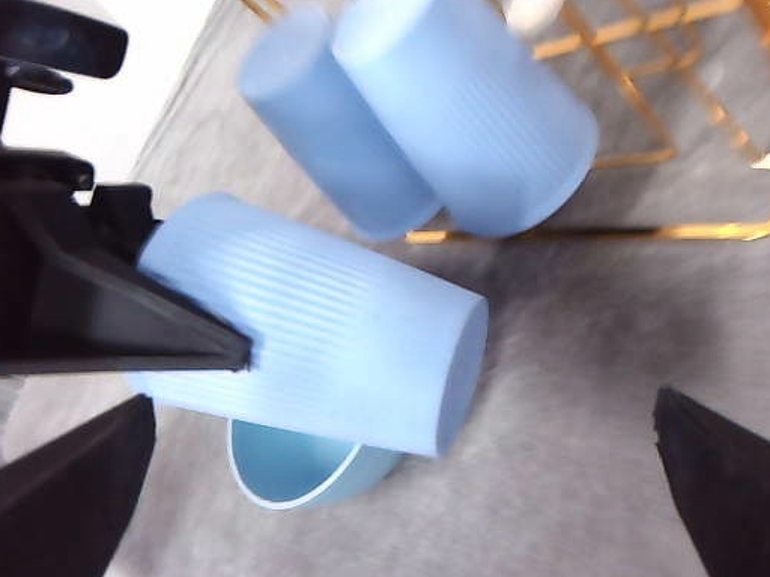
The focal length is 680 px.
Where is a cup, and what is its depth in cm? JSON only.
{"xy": [319, 328], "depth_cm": 19.7}
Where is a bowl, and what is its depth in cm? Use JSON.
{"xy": [287, 472], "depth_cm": 36.6}
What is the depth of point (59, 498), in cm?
9.4
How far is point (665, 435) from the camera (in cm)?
11.8
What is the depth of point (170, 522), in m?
0.48
